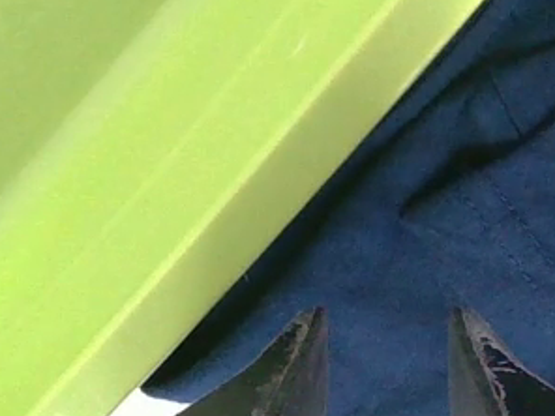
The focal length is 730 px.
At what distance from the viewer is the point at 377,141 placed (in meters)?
0.178

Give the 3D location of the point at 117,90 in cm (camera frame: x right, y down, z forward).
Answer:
(-3.4, -2.6, 16.7)

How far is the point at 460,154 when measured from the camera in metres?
0.175

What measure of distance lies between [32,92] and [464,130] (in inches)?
3.86

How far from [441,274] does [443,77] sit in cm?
5.0

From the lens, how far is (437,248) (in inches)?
7.11

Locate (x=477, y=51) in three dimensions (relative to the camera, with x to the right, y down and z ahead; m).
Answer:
(0.047, -0.038, 0.170)

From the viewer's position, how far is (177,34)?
160 millimetres

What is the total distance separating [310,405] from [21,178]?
0.090 meters

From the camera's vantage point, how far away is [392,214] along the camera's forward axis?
18.0 cm

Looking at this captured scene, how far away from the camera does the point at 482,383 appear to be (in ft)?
0.333

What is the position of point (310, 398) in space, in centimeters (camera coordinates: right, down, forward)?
(0.6, 3.3, 12.6)

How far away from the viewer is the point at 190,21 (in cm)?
15.9

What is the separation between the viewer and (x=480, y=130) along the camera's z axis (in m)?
0.172

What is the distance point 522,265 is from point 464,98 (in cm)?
4.5

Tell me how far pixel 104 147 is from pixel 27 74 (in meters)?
0.024

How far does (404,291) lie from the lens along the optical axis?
0.186 meters
